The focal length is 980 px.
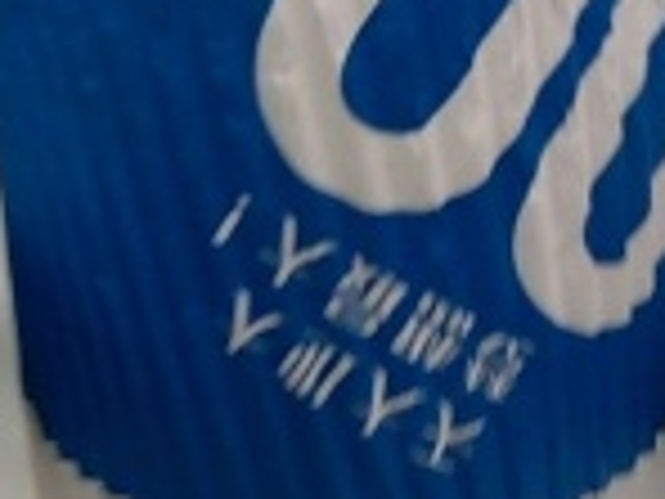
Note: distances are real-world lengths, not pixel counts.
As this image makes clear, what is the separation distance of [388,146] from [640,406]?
0.125 ft

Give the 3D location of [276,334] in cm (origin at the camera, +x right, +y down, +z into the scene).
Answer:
(-0.5, 0.8, 8.8)

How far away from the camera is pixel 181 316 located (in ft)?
0.294

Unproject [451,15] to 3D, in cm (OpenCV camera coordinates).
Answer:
(0.8, -1.7, 7.3)

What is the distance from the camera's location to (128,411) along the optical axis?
0.312ft

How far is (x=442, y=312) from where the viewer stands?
83 mm

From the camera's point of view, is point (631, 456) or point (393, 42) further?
point (631, 456)

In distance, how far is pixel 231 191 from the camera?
83mm

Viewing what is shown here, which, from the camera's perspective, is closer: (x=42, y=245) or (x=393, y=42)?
(x=393, y=42)

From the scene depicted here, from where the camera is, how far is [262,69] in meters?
0.073

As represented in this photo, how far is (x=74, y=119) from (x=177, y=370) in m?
0.025

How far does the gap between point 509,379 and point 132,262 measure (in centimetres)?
3.7

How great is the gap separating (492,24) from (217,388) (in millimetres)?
41

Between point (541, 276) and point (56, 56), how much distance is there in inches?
1.80

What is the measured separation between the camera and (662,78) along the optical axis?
8.4cm

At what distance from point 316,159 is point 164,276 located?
2.2cm

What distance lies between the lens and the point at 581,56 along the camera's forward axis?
77mm

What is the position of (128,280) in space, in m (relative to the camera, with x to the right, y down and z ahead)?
(-0.019, 0.003, 0.090)

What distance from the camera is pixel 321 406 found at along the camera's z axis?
9.1 cm

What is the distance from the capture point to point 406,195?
0.076 meters
